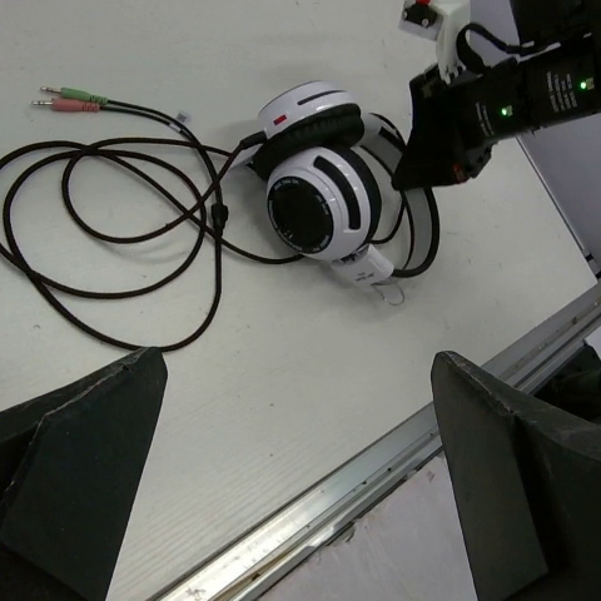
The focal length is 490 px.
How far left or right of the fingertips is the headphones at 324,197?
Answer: 1.2 centimetres to the right
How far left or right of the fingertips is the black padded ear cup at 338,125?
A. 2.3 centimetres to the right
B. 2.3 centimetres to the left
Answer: A
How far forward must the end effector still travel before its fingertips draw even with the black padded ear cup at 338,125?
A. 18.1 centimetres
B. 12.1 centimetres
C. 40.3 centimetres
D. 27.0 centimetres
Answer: D
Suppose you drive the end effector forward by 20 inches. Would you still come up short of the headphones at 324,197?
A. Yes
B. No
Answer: B
